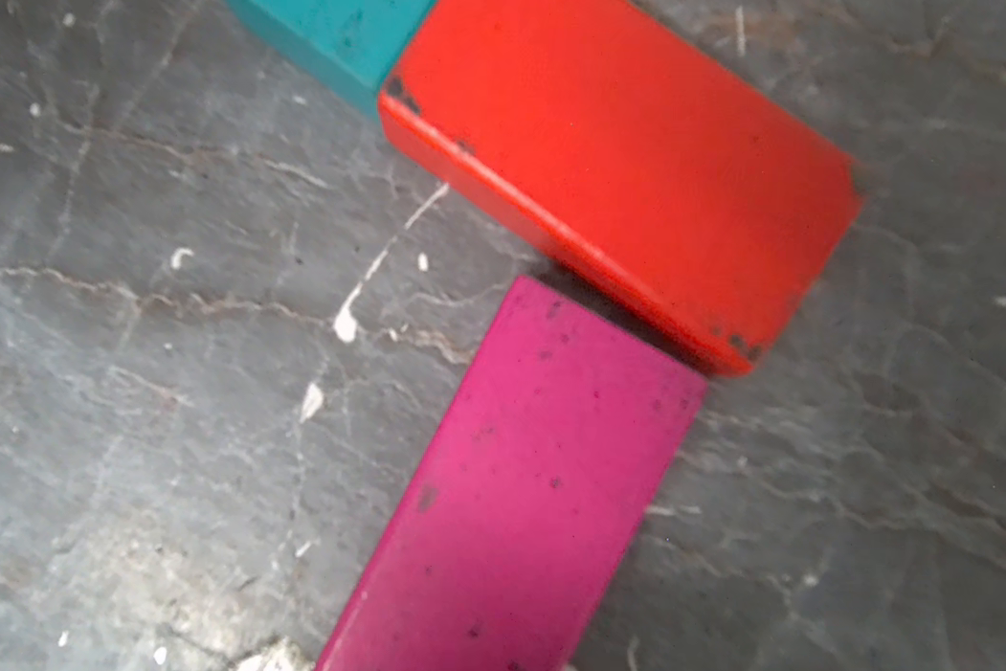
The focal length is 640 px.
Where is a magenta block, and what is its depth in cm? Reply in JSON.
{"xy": [573, 408], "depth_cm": 8.3}
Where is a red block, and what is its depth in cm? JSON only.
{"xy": [554, 104], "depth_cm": 8.3}
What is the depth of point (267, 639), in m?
0.099
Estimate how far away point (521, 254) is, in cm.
9.8
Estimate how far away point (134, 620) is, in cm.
10.1
